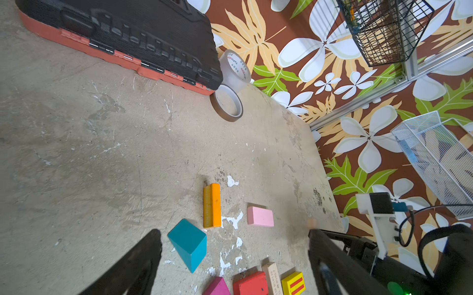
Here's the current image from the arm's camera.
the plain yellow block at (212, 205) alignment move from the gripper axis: 3.1 centimetres left, 9.4 centimetres down
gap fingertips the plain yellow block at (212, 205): 15.5 centimetres
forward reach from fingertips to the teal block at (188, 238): 7.9 centimetres
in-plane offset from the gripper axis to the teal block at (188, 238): 5.9 centimetres left, 10.6 centimetres down
